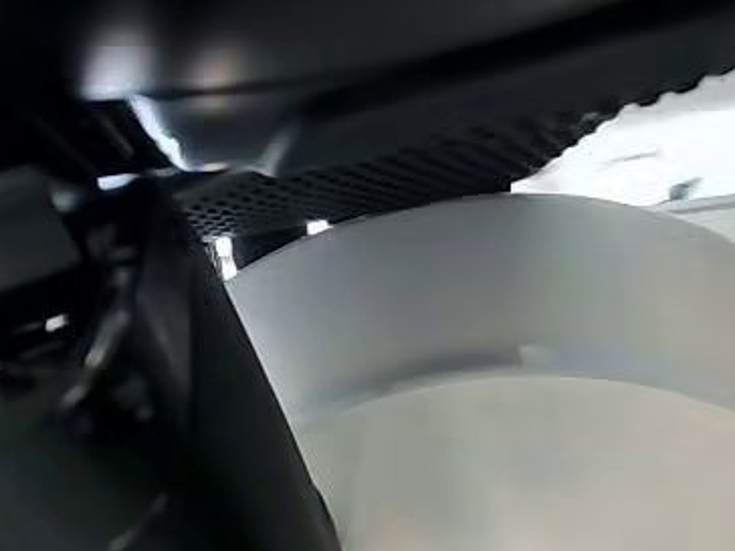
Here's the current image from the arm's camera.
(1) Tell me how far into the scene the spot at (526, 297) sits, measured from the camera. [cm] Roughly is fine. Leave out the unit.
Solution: 11
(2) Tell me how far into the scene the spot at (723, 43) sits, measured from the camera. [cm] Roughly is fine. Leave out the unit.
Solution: 7
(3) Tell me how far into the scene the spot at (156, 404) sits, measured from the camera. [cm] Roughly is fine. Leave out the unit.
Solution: 5
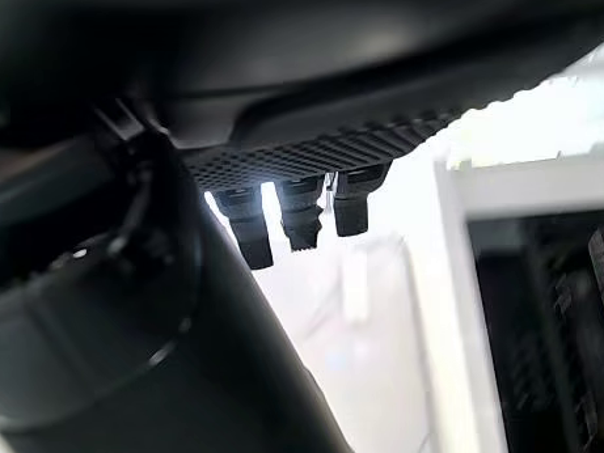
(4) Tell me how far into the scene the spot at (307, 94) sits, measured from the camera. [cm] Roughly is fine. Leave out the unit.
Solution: 6
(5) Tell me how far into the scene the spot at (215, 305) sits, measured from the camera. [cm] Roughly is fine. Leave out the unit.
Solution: 6
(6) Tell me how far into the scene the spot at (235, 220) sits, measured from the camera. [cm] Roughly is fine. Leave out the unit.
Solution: 17
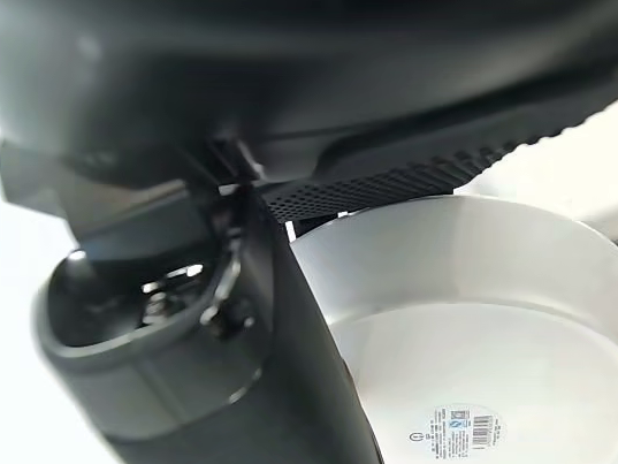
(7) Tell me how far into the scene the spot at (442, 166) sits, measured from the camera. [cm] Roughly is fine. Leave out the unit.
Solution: 8
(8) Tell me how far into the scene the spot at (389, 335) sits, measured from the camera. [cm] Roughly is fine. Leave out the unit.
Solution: 10
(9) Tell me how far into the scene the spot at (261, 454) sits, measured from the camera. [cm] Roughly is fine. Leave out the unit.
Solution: 6
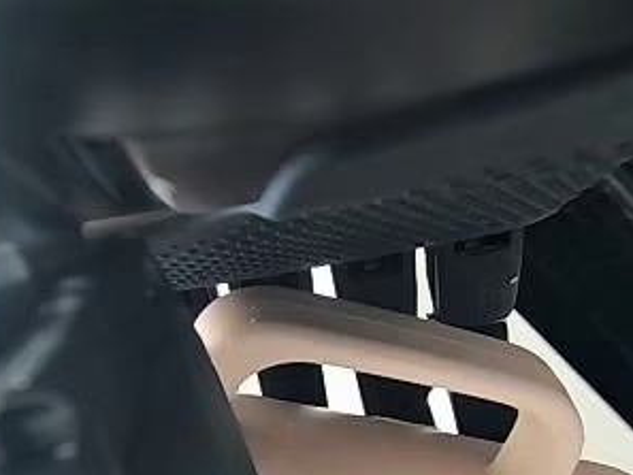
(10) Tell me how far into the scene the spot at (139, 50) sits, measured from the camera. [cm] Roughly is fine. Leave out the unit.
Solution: 5
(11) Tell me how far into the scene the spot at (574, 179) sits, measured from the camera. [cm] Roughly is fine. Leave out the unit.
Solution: 7
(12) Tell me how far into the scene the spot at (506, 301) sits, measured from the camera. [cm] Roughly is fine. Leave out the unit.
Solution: 12
